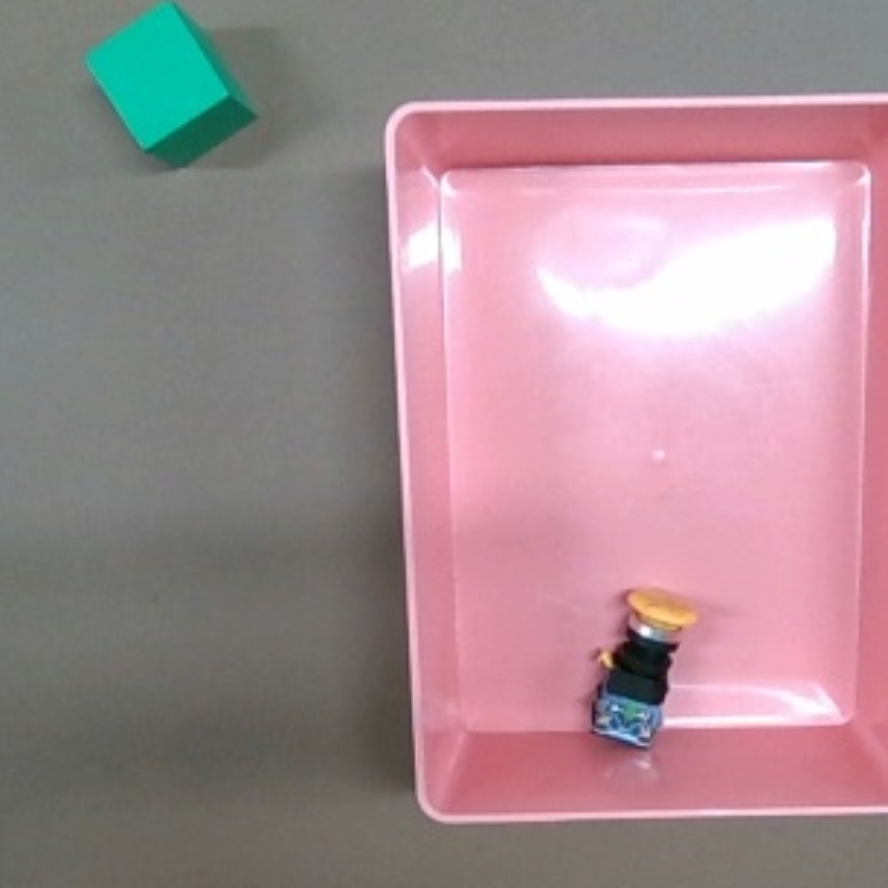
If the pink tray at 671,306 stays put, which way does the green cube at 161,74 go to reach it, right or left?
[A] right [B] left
A
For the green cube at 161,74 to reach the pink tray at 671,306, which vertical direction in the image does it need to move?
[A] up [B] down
B
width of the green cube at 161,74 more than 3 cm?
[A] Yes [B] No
A
